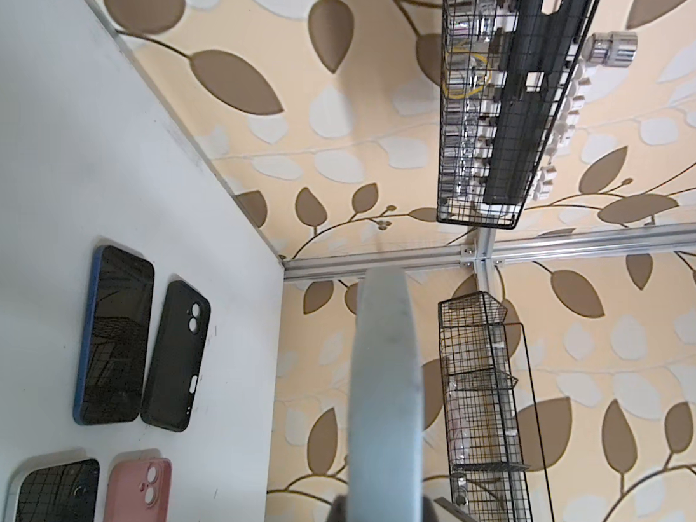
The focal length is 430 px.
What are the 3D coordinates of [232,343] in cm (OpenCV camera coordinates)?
(-16.5, 11.4, 63.2)

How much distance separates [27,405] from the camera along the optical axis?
325 millimetres

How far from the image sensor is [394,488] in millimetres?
61

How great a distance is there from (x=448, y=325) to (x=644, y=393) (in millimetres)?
355

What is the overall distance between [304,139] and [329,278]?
1.198 feet

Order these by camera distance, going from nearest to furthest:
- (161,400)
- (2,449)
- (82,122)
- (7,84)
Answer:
(2,449) < (7,84) < (82,122) < (161,400)

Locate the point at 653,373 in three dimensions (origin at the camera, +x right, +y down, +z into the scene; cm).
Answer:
(54.2, 18.7, 70.2)

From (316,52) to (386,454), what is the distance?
50.9 centimetres

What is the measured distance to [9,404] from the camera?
31.3 centimetres

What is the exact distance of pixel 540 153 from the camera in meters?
0.370

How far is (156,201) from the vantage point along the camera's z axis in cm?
49.5

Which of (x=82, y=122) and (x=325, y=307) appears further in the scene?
(x=325, y=307)

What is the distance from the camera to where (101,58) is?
0.438 meters

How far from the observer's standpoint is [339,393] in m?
0.817

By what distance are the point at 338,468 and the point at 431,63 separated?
2.076 ft

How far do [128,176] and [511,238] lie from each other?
668 millimetres

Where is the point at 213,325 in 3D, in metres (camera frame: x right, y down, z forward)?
(-0.178, 0.082, 0.587)

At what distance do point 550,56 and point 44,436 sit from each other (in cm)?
45.9

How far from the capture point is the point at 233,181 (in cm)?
70.3

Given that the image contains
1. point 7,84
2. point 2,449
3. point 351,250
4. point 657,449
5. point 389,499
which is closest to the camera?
point 389,499

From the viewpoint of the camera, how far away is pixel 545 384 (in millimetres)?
731

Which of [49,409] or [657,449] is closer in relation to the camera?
[49,409]

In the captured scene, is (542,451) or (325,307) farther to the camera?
(325,307)
